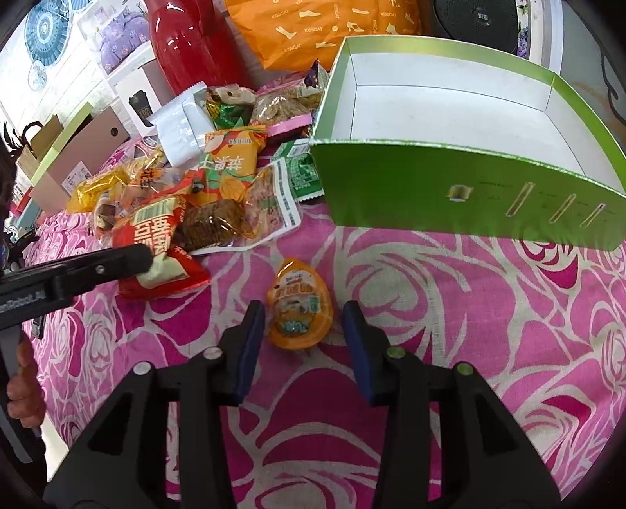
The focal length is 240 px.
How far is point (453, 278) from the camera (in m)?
0.113
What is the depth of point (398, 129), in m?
0.184
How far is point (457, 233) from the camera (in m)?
0.127
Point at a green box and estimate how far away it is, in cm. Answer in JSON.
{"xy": [462, 195], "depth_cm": 9.8}
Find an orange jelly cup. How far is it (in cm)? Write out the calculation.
Location: (299, 316)
Endpoints: (268, 304), (332, 302)
Size in the image = √((332 − 268)² + (304 − 302)²) = 64 px
Actual size ≈ 3.2 cm
Distance = focal length × actual size / size in the image = 240 × 3.2 / 64 = 12.0 cm
